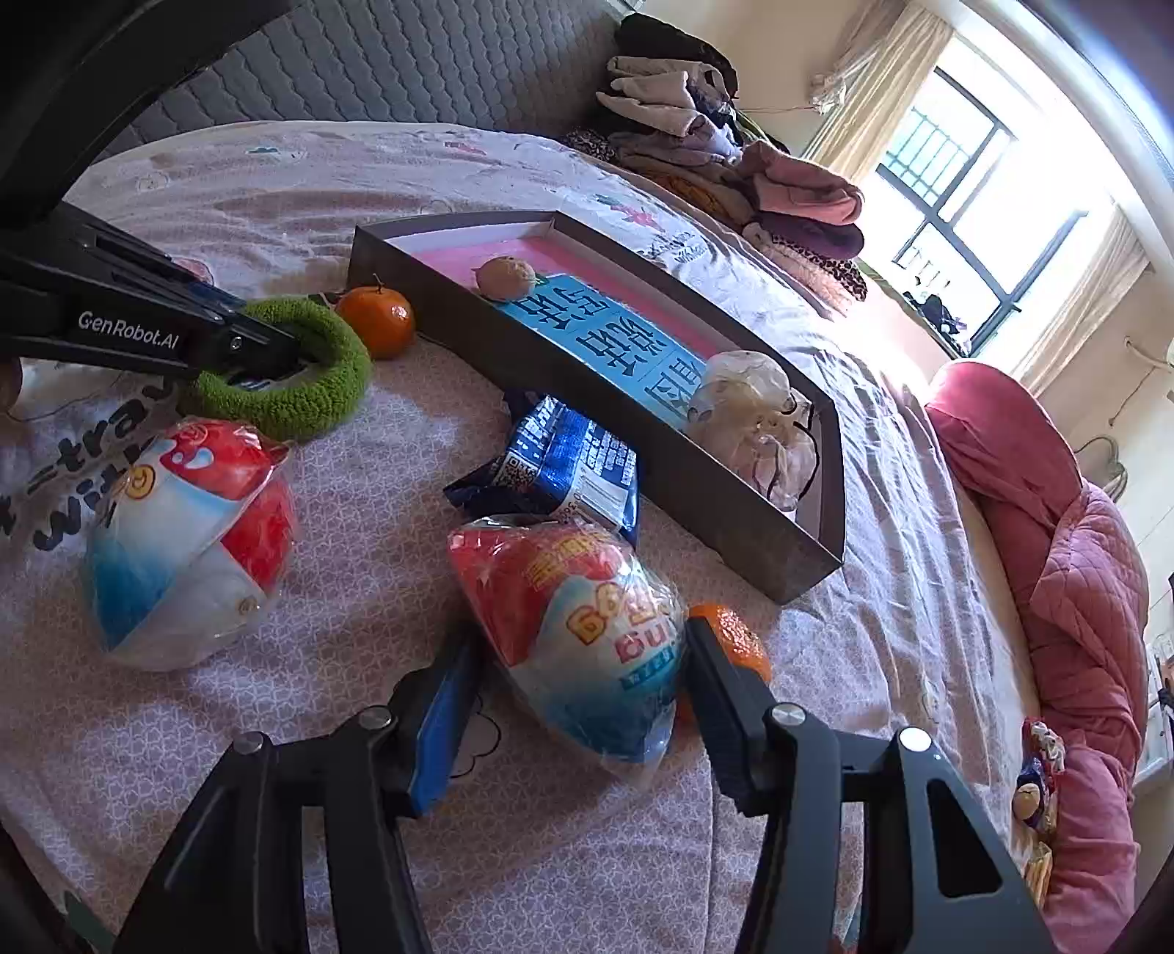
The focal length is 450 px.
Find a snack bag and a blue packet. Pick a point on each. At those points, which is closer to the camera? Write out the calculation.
Snack bag: pixel (585, 630), depth ≈ 9.7 cm
Blue packet: pixel (560, 465), depth ≈ 14.6 cm
Comparison: 9.7 < 14.6
Answer: snack bag
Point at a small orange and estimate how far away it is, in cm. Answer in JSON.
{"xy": [381, 316], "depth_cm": 16.5}
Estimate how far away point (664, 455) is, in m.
0.19
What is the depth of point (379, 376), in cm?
17.0
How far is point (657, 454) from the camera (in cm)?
18.7
